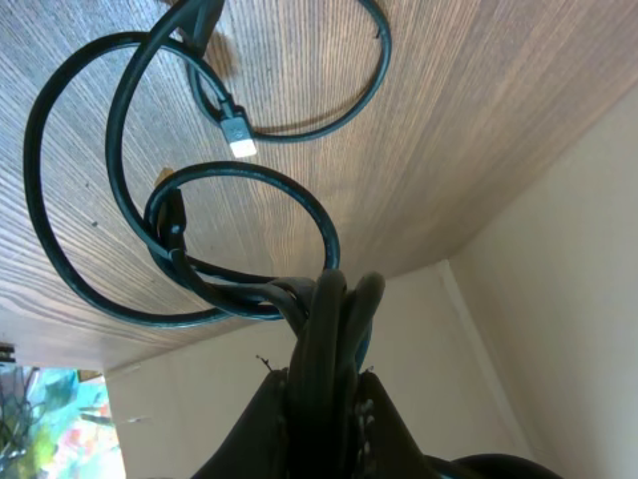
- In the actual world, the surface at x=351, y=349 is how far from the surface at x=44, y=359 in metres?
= 0.71
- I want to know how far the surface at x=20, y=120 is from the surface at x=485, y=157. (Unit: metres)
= 0.41
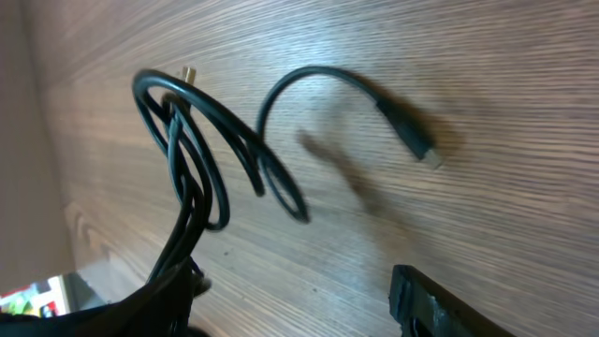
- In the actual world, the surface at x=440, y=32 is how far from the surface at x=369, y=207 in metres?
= 0.11
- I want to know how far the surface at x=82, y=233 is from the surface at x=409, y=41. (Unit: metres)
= 0.86
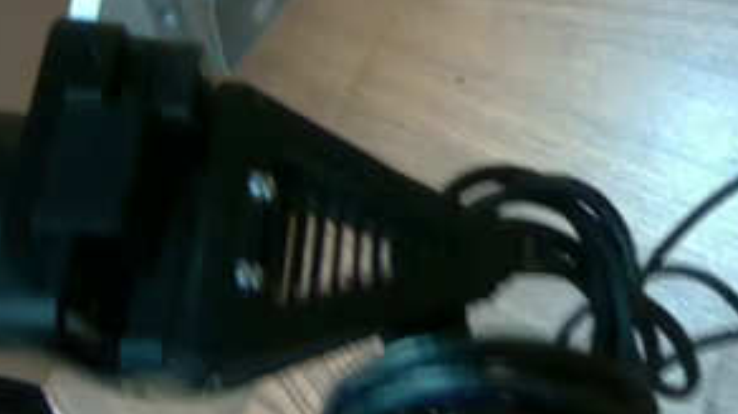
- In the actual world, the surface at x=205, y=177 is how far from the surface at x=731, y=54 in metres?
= 0.34
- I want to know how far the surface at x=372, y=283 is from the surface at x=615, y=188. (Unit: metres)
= 0.29
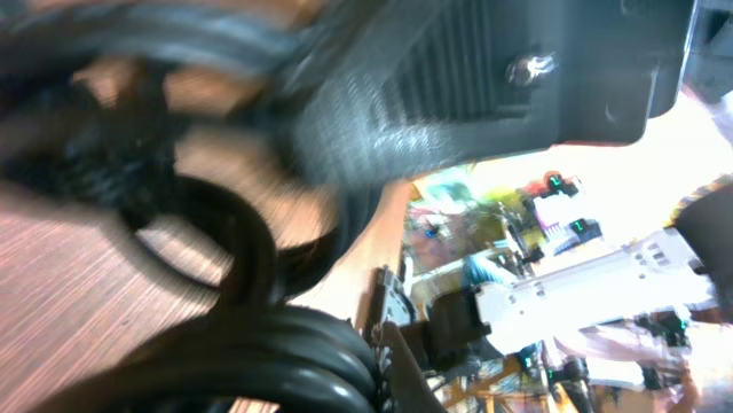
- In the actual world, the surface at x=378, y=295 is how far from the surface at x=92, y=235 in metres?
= 0.37
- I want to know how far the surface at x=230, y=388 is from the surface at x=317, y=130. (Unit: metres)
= 0.05
